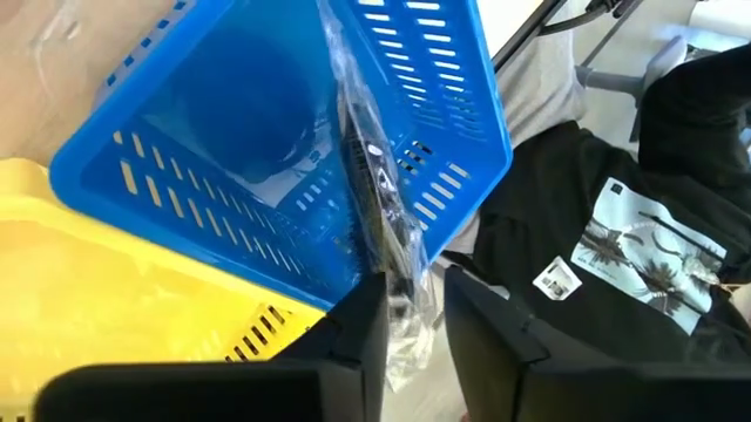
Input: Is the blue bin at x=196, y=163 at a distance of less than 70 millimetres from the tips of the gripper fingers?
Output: no
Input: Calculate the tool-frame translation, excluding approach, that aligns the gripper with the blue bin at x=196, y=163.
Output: 77 millimetres left and 26 millimetres up
